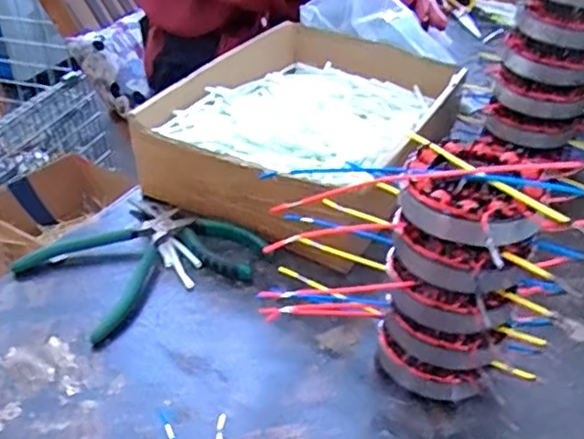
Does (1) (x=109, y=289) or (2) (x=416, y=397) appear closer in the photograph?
(2) (x=416, y=397)

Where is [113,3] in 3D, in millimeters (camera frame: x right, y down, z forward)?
(-373, -453, 1301)

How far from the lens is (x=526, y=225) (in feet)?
1.168

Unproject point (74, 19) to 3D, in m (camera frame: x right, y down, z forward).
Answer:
(-0.416, -0.383, 1.191)

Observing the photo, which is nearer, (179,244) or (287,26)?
(179,244)

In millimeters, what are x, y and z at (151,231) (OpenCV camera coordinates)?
(-124, 11, 547)

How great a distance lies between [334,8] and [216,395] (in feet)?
1.718

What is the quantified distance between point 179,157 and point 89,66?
663 millimetres

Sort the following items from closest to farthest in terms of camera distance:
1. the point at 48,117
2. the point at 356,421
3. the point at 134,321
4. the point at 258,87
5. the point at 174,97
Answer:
the point at 356,421
the point at 134,321
the point at 174,97
the point at 258,87
the point at 48,117

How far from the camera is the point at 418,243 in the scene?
38.4 centimetres

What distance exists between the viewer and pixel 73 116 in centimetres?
132.0

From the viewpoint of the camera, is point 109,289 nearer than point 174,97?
Yes

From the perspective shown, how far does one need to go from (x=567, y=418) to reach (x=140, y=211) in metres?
0.410

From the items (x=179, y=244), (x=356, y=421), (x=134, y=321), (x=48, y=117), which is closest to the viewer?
(x=356, y=421)

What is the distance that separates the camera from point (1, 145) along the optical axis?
3.895 feet

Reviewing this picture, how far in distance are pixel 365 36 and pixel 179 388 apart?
0.512m

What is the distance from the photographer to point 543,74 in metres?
0.563

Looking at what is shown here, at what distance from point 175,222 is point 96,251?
0.246ft

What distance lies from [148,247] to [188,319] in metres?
0.086

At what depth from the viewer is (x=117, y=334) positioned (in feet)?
1.582

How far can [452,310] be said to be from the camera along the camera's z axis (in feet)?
1.263

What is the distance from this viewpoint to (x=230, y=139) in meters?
0.563

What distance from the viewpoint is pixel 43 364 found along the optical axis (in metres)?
0.450
